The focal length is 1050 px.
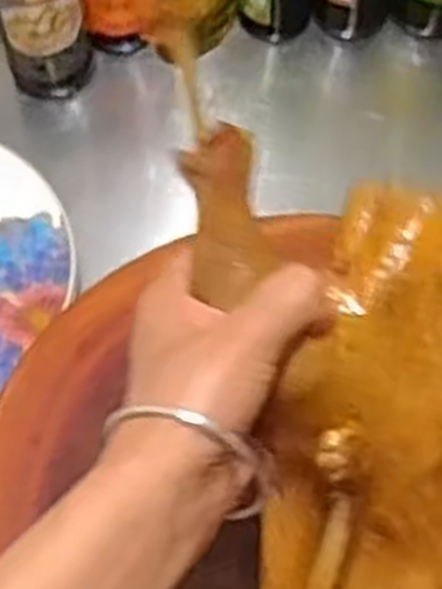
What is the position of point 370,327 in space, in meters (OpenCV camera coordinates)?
(0.058, 0.013, 0.410)

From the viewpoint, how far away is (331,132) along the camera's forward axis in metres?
1.046

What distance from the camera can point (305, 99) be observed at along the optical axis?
1.039 meters

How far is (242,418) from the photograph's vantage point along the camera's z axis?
0.373 metres

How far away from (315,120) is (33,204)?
1.212 feet

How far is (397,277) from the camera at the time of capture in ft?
1.357

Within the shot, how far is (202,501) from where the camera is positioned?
1.196 ft

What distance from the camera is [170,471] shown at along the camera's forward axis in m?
0.354

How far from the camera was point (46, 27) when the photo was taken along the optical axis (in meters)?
0.798

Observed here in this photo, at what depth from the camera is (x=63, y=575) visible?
13.28 inches

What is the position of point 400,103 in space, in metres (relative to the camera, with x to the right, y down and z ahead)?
(0.169, -0.178, 0.999)

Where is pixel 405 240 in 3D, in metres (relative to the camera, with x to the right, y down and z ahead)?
(0.073, -0.021, 0.416)

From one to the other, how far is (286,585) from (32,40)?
1.637 ft

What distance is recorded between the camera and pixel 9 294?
2.433ft

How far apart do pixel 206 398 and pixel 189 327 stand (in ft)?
0.102
